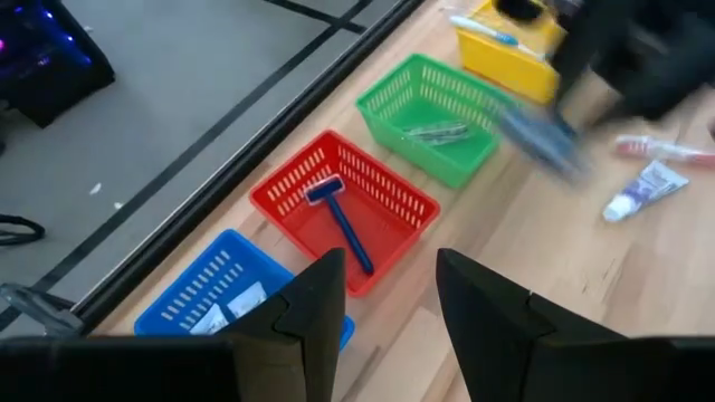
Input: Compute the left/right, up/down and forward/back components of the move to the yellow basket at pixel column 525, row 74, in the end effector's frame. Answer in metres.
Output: 0.183 metres right, 0.055 metres up and 0.354 metres forward
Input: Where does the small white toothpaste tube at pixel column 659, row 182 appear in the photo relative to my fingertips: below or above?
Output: above
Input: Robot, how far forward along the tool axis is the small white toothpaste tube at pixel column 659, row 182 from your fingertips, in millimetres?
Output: 248 millimetres
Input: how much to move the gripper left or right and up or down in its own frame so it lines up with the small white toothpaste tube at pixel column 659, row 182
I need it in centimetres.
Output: 28.7 centimetres right and 4.6 centimetres down
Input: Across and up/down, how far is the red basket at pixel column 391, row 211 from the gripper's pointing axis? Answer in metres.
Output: 0.021 metres right and 0.081 metres down
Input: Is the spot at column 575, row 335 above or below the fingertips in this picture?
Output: below
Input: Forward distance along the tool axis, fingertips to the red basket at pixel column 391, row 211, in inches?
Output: 10.1 inches
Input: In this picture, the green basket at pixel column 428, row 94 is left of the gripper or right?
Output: right
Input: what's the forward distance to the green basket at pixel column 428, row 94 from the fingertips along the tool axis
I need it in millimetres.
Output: 377 millimetres
